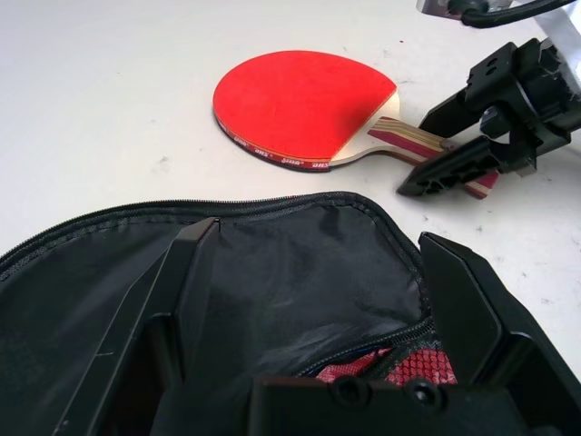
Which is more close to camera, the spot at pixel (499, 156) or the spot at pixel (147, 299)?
spot at pixel (147, 299)
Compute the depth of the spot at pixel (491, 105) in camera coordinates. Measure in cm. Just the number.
22.0
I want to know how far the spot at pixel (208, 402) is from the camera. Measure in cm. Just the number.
17.7
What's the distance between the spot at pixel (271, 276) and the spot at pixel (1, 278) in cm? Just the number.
15.8
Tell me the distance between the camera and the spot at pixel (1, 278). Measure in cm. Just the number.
20.8
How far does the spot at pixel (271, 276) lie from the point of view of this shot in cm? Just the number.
21.8
